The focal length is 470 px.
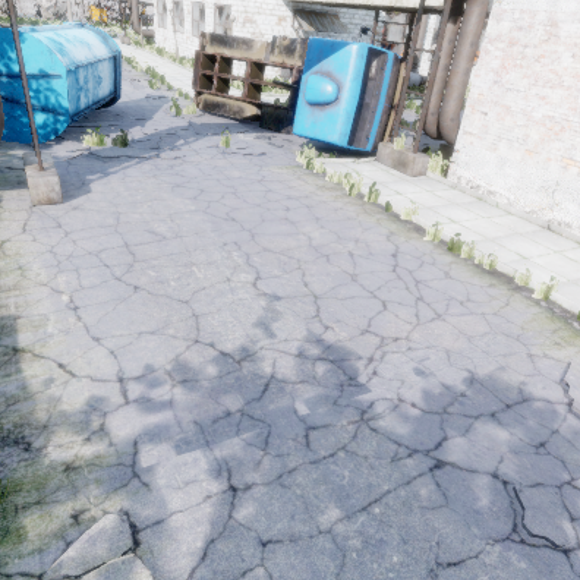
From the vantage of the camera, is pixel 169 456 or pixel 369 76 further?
pixel 369 76

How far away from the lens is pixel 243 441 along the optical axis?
15.7 feet

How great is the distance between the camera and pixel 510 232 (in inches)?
424

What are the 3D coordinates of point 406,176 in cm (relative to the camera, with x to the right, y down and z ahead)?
(350, -338, 1411)

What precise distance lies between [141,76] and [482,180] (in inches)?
848

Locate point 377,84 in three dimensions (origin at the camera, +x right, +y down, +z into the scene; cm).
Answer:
(265, -621, 1438)

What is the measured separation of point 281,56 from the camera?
55.5ft

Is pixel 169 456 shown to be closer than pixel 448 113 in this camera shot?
Yes

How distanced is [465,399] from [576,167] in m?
7.71

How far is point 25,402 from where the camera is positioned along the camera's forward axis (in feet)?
16.4

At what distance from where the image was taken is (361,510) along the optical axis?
4223 millimetres

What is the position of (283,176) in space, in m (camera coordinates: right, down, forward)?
(-0.17, -3.09, 12.94)

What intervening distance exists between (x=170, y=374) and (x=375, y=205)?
759 centimetres

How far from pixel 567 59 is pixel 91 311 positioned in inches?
435

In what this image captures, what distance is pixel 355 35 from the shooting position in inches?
1224

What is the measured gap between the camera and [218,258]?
833 cm

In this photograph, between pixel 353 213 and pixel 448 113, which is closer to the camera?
pixel 353 213

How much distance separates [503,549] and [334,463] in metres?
1.64

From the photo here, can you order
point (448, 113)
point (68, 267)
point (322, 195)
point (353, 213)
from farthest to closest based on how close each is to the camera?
point (448, 113) > point (322, 195) > point (353, 213) > point (68, 267)

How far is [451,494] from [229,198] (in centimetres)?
831

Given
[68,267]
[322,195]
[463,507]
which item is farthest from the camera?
[322,195]

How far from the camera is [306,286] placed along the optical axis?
7749mm

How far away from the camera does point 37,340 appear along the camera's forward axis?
19.4 ft
